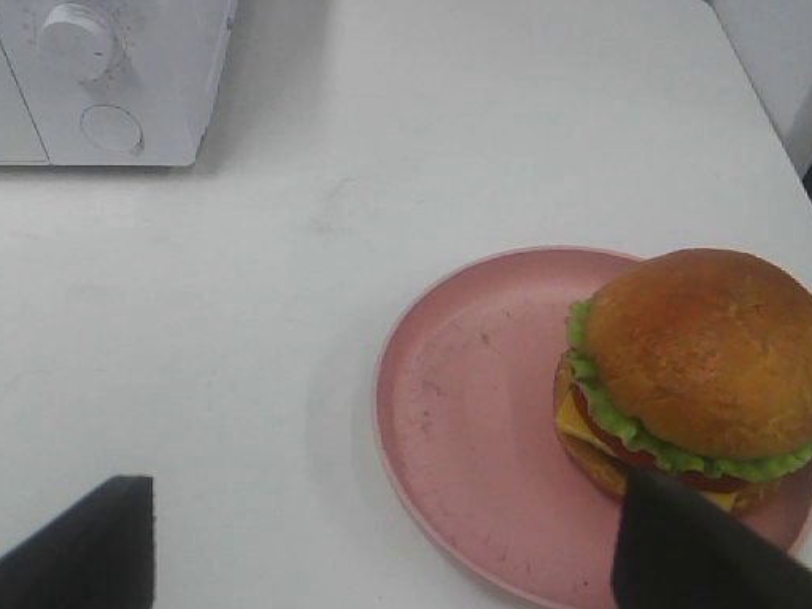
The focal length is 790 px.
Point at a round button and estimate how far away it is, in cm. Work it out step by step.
Location: (112, 128)
Edge pixels: (81, 128), (140, 128)
Apparent span = 140 − 81 = 59 px
True span ≈ 3.6 cm
Distance from the camera = focal length × true span ÷ apparent span = 790 × 3.6 ÷ 59 = 48.2 cm
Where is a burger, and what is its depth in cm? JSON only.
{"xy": [701, 371], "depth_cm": 30.6}
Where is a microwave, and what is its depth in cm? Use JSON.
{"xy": [80, 69], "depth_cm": 44.1}
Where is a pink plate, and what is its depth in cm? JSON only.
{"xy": [479, 466], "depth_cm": 38.1}
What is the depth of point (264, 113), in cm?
57.5
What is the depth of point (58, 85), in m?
0.47
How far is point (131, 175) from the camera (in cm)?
53.2
